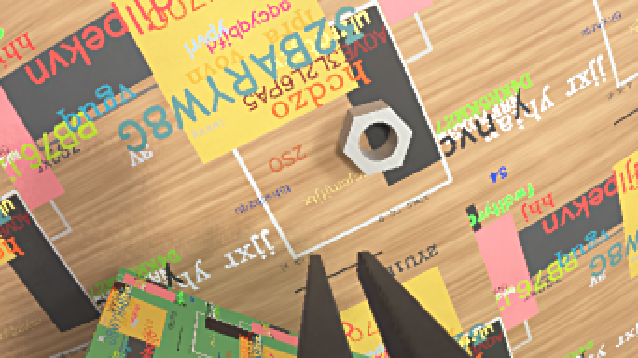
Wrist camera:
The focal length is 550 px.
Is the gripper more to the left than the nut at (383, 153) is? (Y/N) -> Y
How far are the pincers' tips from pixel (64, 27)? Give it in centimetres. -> 16.0
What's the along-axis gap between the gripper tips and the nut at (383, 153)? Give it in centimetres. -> 11.8
